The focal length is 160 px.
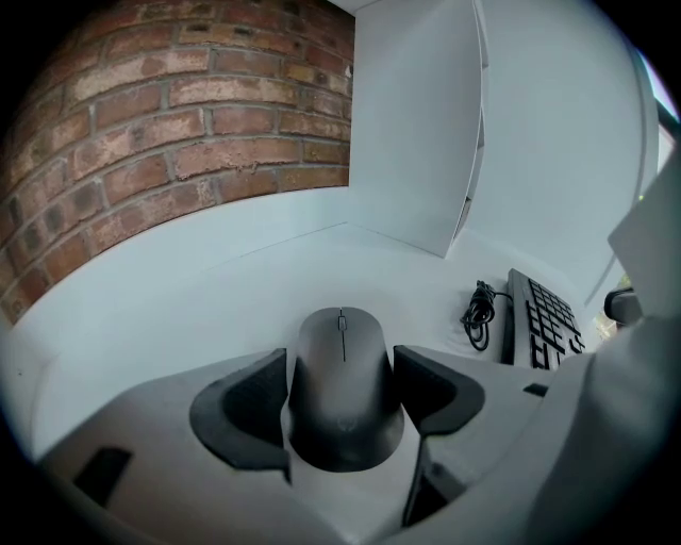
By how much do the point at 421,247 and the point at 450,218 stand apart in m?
0.070

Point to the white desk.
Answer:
[182, 310]

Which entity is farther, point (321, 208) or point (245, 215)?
point (321, 208)

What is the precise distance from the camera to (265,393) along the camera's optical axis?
0.061 m

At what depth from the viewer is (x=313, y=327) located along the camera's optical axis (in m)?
0.105

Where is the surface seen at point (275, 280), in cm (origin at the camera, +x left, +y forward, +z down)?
(7.8, 18.0, 1.1)

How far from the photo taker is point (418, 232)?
0.259 m

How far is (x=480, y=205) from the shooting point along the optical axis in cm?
36.2

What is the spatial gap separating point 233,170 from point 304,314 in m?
0.277

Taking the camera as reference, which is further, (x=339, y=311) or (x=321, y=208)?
(x=321, y=208)

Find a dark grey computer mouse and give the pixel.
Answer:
[343, 374]

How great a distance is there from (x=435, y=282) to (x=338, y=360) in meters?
0.161

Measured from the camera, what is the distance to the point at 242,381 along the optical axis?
0.049m

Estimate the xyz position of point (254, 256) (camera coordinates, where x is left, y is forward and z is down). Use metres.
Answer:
(0.133, 0.229, -0.023)

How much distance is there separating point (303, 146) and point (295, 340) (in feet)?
1.207

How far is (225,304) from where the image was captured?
0.142 metres

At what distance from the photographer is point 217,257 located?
20.2 cm

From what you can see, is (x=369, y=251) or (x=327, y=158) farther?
(x=327, y=158)

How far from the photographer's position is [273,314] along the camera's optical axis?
0.139 metres
